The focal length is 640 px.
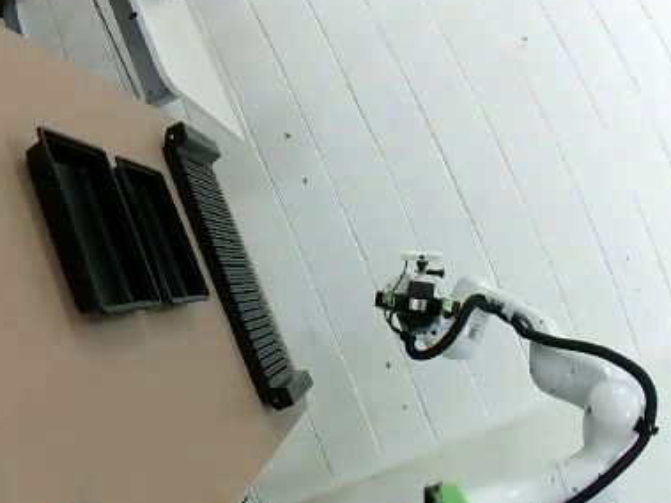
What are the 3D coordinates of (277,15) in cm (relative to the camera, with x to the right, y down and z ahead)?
(-19.9, -87.2, 224.8)

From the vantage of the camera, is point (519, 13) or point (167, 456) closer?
point (167, 456)

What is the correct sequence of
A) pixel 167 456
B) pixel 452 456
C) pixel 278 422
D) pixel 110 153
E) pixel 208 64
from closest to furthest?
1. pixel 167 456
2. pixel 110 153
3. pixel 278 422
4. pixel 208 64
5. pixel 452 456

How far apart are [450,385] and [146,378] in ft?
5.229

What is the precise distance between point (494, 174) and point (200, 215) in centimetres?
138.7

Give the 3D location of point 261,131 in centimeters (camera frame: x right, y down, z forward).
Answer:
(-25.7, -42.6, 223.7)

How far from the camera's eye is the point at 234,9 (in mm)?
2270

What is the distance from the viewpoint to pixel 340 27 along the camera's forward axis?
2.215m

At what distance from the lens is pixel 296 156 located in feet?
7.270

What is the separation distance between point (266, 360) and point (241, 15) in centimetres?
167.4

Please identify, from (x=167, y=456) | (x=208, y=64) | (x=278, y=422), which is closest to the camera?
(x=167, y=456)

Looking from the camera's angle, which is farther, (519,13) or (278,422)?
(519,13)

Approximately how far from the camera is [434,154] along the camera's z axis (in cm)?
215.2

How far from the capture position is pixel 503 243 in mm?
2106

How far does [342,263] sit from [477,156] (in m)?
0.585

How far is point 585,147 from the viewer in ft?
6.822

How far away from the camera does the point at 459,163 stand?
213.9cm

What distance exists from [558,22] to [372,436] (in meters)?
1.594

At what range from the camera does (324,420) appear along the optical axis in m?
2.130

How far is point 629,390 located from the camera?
0.936 m

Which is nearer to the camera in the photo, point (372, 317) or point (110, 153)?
point (110, 153)

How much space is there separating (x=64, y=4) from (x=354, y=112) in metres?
1.295

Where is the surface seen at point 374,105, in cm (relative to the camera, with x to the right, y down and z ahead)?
(14.0, -50.7, 218.9)
